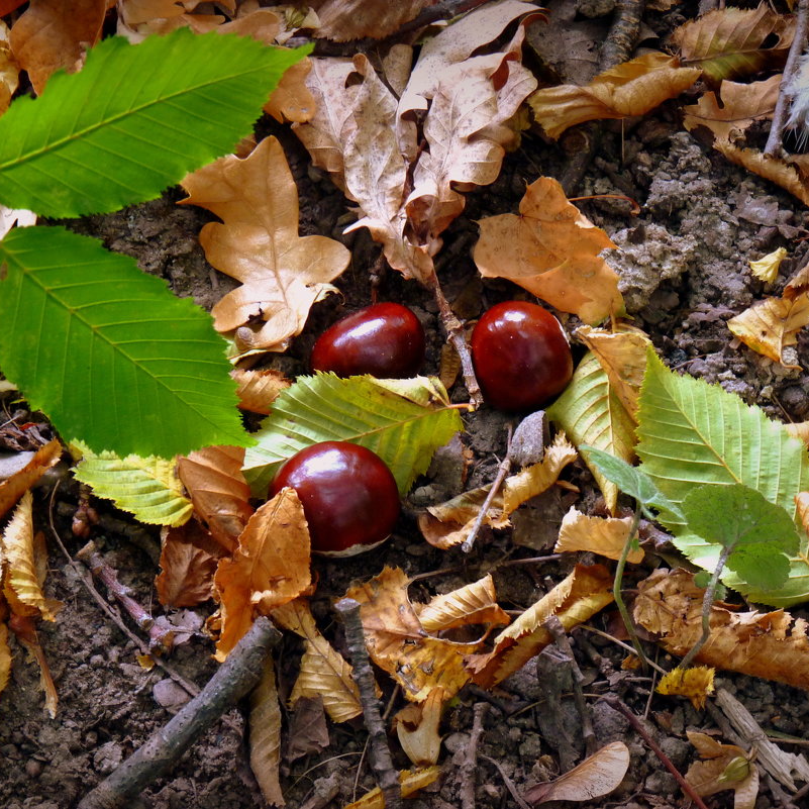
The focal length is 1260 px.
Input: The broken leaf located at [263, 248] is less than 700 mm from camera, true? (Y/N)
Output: Y
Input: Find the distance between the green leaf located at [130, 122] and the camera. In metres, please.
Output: It's about 0.248 m away.
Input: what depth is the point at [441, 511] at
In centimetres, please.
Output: The camera is 32.5 cm from the point at [441, 511].
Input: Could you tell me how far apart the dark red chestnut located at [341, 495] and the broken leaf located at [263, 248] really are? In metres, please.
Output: 0.080 m or so.
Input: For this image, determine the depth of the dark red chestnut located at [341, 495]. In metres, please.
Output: I'd say 0.310 m.
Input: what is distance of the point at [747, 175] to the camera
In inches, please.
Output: 14.2 in from the camera.
